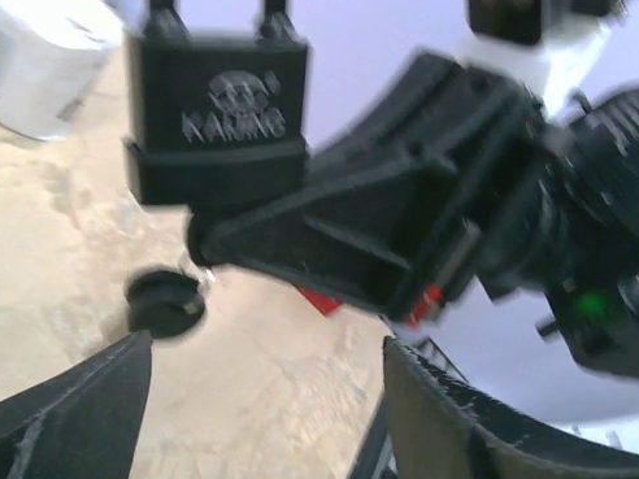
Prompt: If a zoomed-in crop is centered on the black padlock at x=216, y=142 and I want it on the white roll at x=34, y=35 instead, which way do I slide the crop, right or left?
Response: Left

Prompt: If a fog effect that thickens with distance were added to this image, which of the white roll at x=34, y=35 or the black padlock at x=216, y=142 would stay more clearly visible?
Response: The black padlock

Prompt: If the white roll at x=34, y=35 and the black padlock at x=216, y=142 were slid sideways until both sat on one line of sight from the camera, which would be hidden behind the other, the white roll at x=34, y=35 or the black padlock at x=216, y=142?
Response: The white roll

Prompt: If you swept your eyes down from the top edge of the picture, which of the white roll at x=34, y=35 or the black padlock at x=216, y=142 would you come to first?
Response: The white roll

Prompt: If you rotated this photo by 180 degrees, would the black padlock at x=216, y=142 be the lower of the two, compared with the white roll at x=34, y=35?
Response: No

